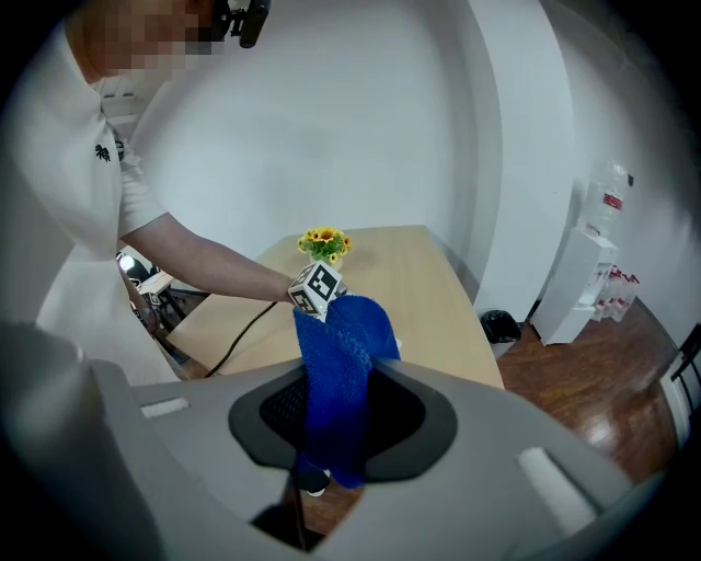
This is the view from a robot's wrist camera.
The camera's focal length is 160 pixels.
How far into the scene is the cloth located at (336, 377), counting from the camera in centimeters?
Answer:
It's about 8.1cm away.
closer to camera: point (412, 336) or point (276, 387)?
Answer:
Looks like point (276, 387).
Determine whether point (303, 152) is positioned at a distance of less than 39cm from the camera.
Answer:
No
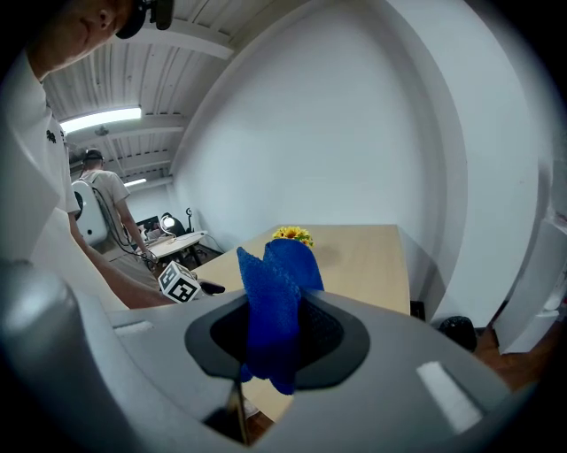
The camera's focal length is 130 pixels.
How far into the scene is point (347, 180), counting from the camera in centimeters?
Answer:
It's about 79.5cm away.
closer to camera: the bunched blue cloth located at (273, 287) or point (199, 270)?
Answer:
Looks like the bunched blue cloth located at (273, 287).
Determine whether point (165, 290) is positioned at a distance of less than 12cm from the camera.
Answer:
No
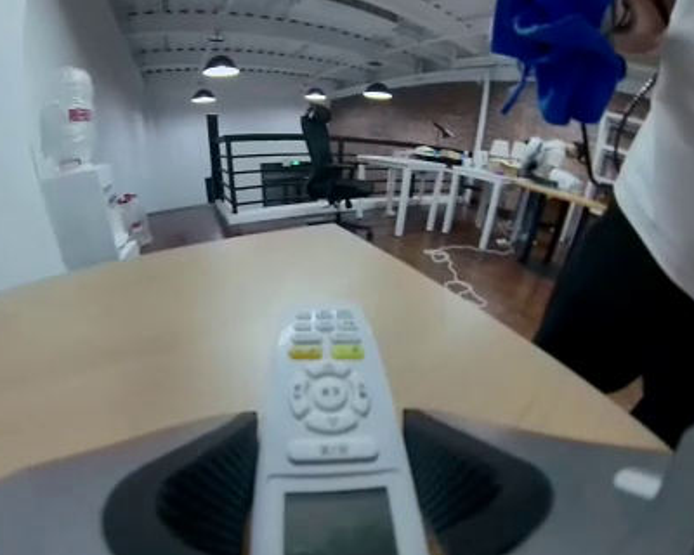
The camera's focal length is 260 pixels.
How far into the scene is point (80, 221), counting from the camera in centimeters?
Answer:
It's about 77.1cm away.
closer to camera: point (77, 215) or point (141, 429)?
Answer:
Looks like point (141, 429).
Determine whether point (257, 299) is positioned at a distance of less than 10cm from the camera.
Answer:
No
